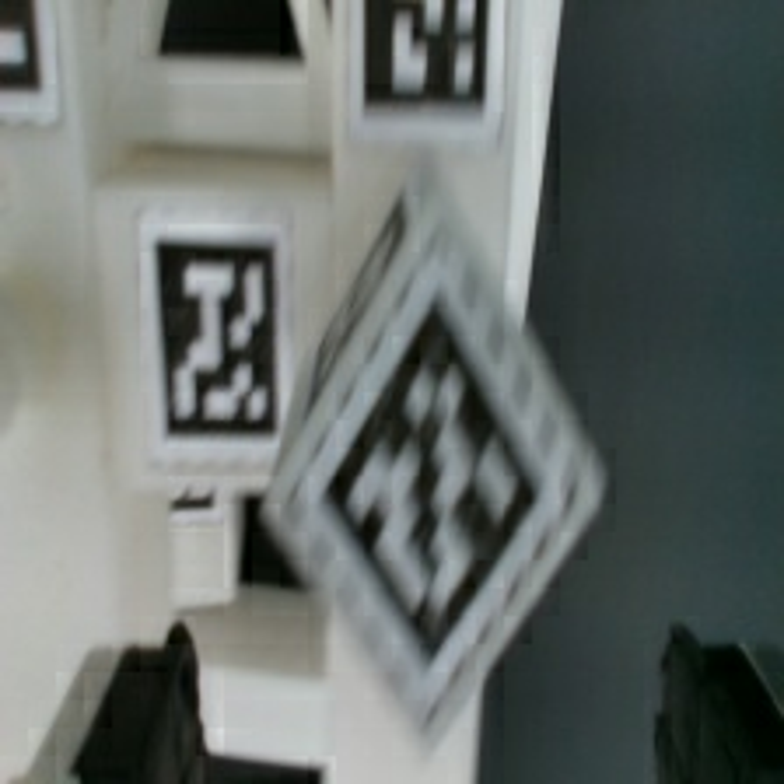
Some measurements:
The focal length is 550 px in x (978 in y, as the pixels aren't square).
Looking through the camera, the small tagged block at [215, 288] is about 9.8 cm away.
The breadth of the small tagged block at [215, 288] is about 2.5 cm.
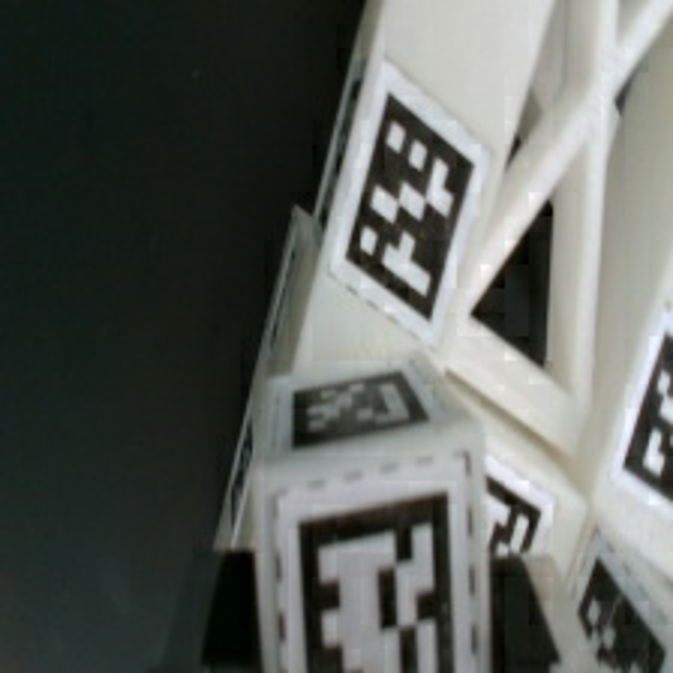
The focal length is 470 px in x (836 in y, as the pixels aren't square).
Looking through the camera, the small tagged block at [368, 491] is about 6.2 cm away.
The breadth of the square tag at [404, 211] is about 2.7 cm.
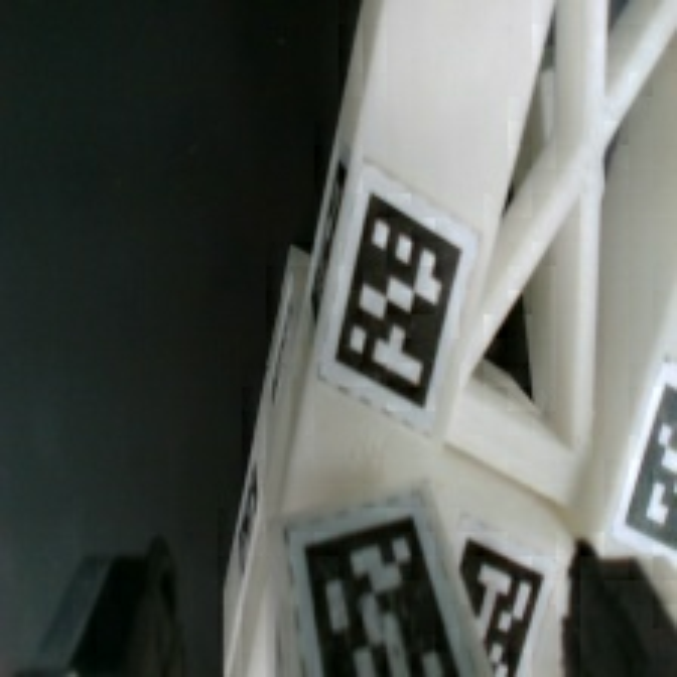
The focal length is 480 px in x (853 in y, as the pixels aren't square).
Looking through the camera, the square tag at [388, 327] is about 9.9 cm away.
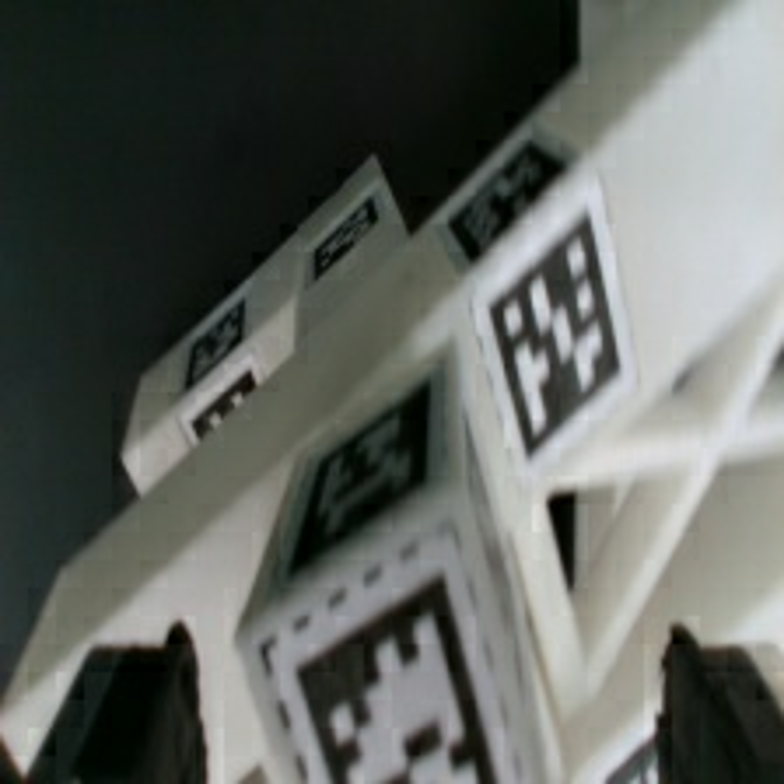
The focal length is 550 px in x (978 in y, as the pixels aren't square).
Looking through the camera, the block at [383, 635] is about 6.7 cm away.
